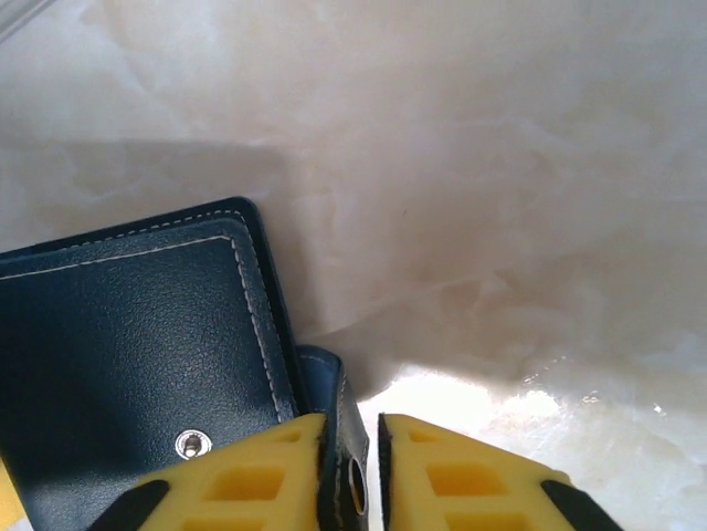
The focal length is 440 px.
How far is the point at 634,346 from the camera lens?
0.09m

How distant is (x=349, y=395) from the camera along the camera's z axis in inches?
4.27

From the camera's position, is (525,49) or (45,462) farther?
(45,462)

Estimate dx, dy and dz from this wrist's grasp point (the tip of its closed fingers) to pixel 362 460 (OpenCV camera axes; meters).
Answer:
(0.002, 0.009, 0.008)

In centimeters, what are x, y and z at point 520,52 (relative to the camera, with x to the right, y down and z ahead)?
(3.3, -4.3, 8.6)

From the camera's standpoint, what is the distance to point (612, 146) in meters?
0.09

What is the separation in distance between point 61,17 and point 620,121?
0.14m

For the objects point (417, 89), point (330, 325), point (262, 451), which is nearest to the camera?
point (262, 451)

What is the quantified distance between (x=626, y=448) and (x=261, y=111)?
0.385ft

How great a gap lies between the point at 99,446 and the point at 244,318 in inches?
1.97

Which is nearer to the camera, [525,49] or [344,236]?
[525,49]

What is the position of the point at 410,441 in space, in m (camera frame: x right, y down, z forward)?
(0.010, 0.030, 0.076)

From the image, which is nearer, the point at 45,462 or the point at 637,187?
the point at 637,187

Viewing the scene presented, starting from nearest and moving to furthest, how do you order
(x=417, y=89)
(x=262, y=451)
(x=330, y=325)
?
(x=262, y=451) → (x=417, y=89) → (x=330, y=325)

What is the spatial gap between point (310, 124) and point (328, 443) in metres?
0.07

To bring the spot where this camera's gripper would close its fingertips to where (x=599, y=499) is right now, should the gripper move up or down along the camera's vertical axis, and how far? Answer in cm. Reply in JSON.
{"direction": "down", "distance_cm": 2.1}

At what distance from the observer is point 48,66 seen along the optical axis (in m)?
0.12

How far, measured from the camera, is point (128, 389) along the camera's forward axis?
0.10m

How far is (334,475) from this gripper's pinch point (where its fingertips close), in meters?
0.02

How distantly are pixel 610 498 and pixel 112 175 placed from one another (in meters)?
0.15

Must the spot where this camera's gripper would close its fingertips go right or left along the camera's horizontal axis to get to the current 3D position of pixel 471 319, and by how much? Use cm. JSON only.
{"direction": "right", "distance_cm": 2.7}

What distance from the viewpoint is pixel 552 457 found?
0.349ft

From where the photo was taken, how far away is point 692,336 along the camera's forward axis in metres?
0.09

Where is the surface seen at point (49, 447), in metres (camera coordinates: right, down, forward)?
(-0.075, 0.044, 0.106)

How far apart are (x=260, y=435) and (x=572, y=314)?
0.07 metres

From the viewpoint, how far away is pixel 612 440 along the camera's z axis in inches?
3.99

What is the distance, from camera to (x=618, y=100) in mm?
83
